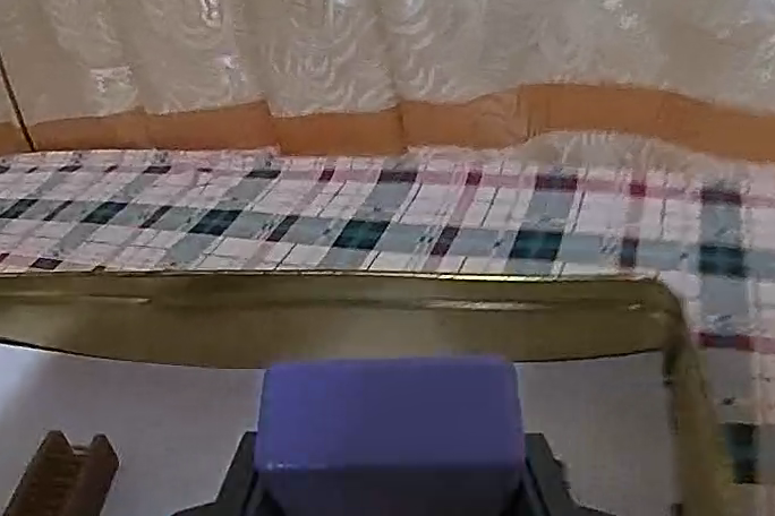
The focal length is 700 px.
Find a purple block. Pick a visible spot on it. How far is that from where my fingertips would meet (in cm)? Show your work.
Where the fingertips would meet: pixel (395, 465), depth ≈ 12.9 cm
Purple block: pixel (402, 455), depth ≈ 9.5 cm
Ahead = object depth − fingertip depth = 9.5 − 12.9 = -3.4 cm
Right of the fingertips ≈ 0.1 cm
Down from the fingertips ≈ -1.1 cm
Straight-line distance = √(ahead² + right² + down²) = √((-3.4)² + 0.1² + (-1.1)²) = 3.6 cm
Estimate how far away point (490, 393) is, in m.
0.101
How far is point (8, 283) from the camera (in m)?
0.250
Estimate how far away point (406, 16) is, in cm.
34.0
